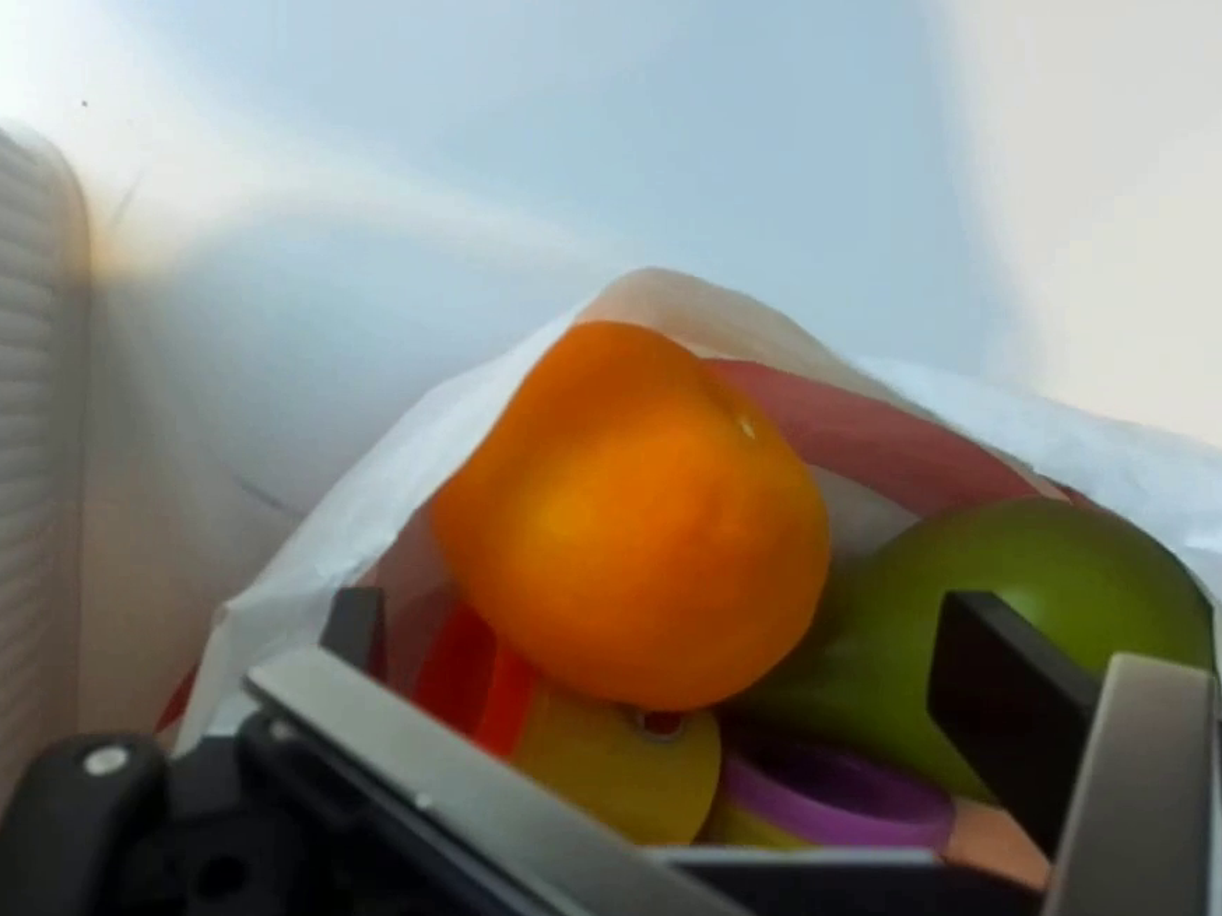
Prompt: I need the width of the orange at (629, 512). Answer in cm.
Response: It measures about 6.5 cm.

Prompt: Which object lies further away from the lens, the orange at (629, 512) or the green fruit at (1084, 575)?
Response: The green fruit is the farther one.

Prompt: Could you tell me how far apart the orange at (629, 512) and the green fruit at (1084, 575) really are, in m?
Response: Straight line: 0.093 m.

